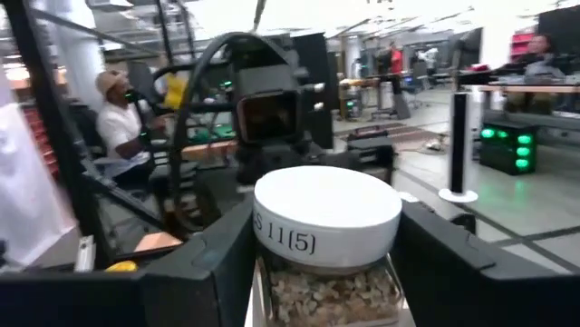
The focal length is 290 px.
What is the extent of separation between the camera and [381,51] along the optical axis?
467.3cm

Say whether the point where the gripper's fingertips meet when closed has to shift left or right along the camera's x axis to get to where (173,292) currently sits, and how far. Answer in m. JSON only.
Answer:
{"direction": "left", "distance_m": 0.030}

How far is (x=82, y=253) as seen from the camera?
1.904ft

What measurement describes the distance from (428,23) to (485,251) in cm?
545.3

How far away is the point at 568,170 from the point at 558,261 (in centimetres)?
188.7

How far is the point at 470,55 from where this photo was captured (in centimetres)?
393.9

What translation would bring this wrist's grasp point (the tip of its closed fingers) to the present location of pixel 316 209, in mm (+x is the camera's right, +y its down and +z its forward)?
(-3, -6, -29)

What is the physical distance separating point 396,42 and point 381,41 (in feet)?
0.832

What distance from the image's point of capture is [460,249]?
64mm

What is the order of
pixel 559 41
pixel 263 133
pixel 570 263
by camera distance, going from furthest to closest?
pixel 559 41
pixel 570 263
pixel 263 133

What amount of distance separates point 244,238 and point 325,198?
26 mm

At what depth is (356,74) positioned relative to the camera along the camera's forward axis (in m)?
4.726

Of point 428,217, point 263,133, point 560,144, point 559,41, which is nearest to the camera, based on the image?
point 428,217

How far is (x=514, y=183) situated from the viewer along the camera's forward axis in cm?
288.5

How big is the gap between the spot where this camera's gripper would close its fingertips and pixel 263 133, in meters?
0.123

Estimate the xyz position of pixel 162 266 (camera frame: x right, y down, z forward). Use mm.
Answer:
(-27, 22, 61)

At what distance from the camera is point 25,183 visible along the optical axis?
2.301 m

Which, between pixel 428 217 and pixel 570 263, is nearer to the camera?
pixel 428 217

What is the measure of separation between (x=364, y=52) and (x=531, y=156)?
2686 mm

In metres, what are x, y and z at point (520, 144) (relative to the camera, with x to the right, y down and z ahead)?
(2.459, -0.194, 3.084)

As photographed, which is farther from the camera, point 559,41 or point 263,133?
point 559,41

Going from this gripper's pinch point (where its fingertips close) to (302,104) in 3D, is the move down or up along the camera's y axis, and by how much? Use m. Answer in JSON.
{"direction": "up", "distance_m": 0.062}

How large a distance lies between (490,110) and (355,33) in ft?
7.308

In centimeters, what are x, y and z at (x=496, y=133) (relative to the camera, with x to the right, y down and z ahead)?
(234.9, -33.1, 329.8)

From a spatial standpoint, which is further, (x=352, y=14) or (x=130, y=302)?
(x=352, y=14)

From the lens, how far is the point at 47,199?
2.501 meters

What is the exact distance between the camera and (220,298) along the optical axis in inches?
2.70
